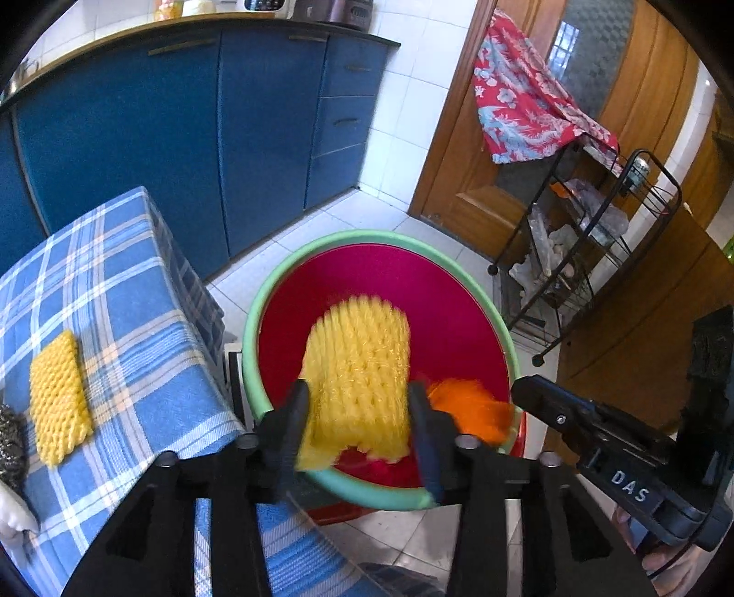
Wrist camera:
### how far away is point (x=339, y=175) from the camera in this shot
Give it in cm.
Point (x=339, y=175) sits about 113.7 centimeters away.

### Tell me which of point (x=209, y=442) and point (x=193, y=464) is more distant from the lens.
Point (x=209, y=442) is further.

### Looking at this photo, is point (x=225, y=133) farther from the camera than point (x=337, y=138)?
No.

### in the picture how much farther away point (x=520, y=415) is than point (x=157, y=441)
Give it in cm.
by 8.2 centimeters

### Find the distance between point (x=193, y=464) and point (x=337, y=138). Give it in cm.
roughly 114.5 centimeters

